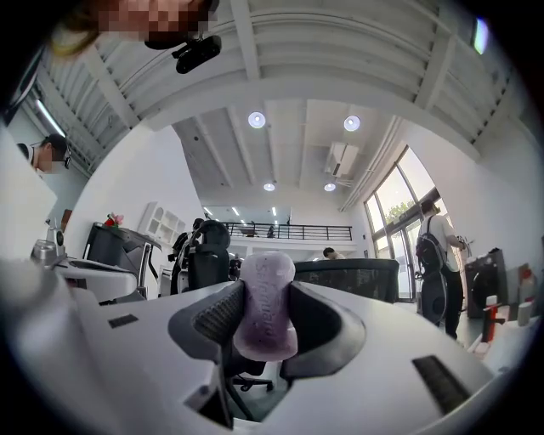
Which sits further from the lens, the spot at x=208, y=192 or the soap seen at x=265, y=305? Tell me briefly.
The spot at x=208, y=192 is more distant.
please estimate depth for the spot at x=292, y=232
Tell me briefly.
Somewhere near 5.89 meters.
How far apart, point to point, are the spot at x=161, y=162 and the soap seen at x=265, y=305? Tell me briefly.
About 3.11 meters apart.
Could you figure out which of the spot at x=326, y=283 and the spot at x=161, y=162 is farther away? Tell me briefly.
The spot at x=161, y=162, by depth.
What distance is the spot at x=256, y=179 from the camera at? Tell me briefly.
It's 6.60 meters away.
